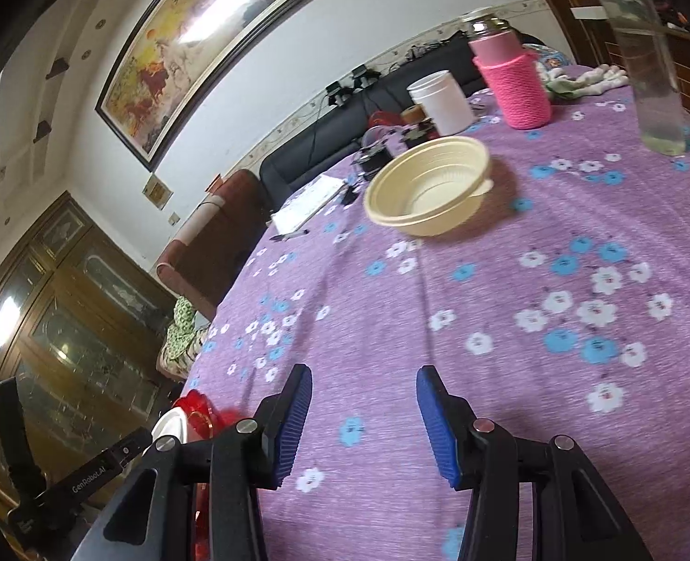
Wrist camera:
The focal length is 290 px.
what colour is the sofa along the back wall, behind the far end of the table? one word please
black
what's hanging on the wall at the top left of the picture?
a framed painting
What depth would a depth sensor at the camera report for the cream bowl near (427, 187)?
About 33.1 cm.
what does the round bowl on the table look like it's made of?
it looks like it's made of plastic.
